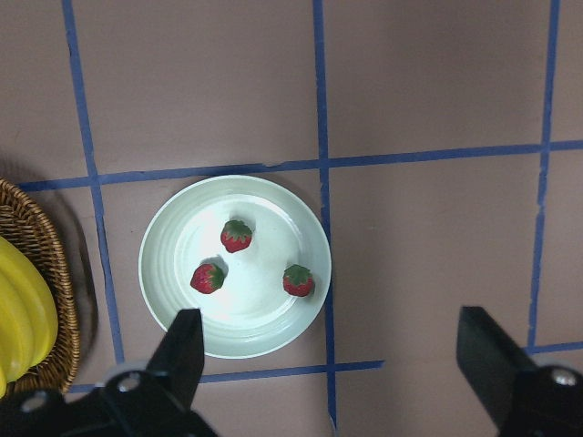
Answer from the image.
how far is it pixel column 63, row 58 to pixel column 389, row 238
[A] 378 millimetres
[B] 233 millimetres
A
How far into the scene is pixel column 446, row 327, counting from the camera?
[A] 78 millimetres
[B] 496 millimetres
[C] 268 millimetres
[D] 144 millimetres
B
Estimate the real-world distance between pixel column 199, row 204 and pixel column 199, row 244.
[A] 22 millimetres
[B] 44 millimetres
[C] 31 millimetres
B
Depth of pixel column 199, row 204 from the viewer?
[A] 439 millimetres
[B] 208 millimetres
A
Estimate the camera's range to pixel column 63, row 58.
[A] 769 millimetres
[B] 413 millimetres
B
